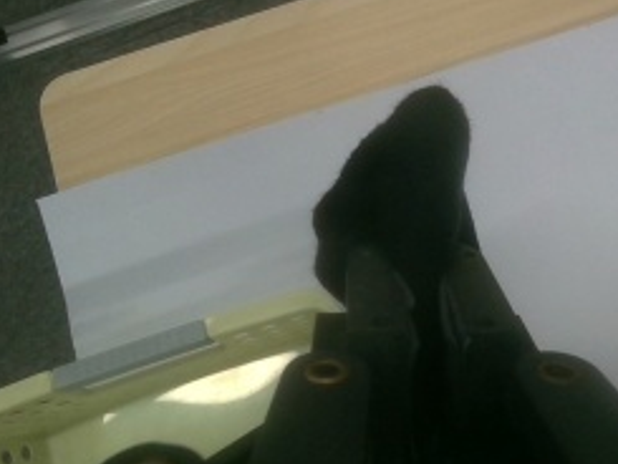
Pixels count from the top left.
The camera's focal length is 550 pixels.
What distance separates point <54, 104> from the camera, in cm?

42.9 cm

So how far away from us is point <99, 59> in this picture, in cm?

119.8 cm

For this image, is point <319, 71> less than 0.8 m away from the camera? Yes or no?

yes

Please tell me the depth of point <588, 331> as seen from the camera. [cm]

32.6 cm

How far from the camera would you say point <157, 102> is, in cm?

42.0 cm

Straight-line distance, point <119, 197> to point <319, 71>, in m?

0.168 m

